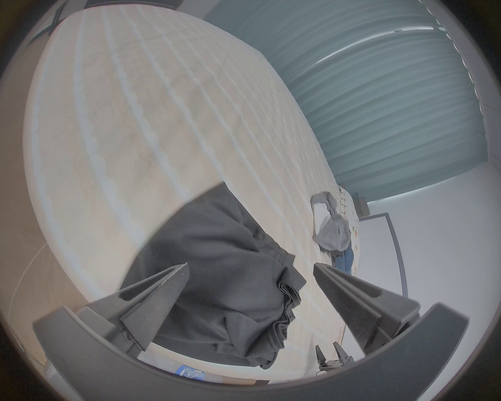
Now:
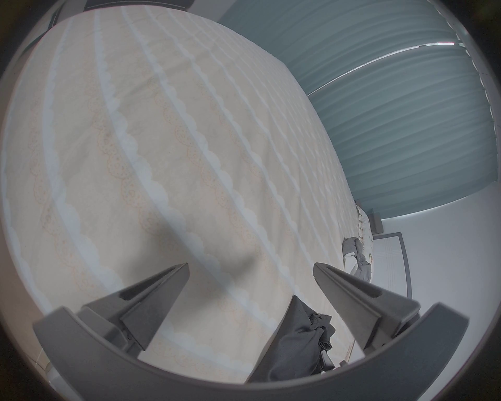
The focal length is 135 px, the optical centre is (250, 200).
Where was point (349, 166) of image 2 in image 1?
[331, 148]
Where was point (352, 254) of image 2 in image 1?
[323, 205]
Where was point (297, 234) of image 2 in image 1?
[232, 136]
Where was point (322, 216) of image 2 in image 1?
[275, 148]
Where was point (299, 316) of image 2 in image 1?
[222, 198]
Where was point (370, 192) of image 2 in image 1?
[353, 174]
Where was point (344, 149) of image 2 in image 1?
[324, 132]
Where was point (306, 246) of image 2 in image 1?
[246, 152]
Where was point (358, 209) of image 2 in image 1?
[341, 189]
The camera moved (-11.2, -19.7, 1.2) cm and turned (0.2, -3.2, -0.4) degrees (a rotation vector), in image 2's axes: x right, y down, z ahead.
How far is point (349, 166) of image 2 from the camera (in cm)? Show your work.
In image 1: (331, 148)
Lens distortion: too large to triangulate
Depth ≈ 126.7 cm
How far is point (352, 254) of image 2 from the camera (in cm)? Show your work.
In image 1: (323, 205)
Lens distortion: too large to triangulate
Depth ≈ 44.7 cm
